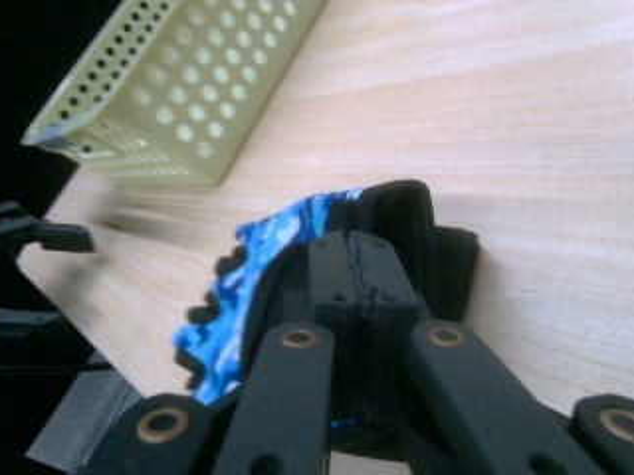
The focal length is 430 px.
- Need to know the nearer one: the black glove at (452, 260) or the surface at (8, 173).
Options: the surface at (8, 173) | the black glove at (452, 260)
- the black glove at (452, 260)
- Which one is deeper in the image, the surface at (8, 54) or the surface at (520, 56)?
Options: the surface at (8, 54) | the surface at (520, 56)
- the surface at (8, 54)
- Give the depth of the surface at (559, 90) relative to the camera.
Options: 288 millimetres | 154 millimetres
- 154 millimetres
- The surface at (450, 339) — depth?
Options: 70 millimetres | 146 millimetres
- 70 millimetres
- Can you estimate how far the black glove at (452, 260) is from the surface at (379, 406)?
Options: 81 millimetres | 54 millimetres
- 54 millimetres
